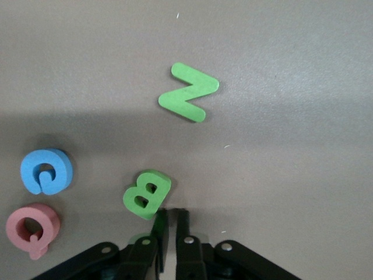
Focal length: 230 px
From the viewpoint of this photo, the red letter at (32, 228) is 16 centimetres away.
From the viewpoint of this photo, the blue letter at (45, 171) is 15 centimetres away.
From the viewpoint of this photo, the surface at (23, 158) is 16 centimetres away.
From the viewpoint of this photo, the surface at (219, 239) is 16 centimetres away.
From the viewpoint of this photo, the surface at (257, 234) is 16 centimetres away.
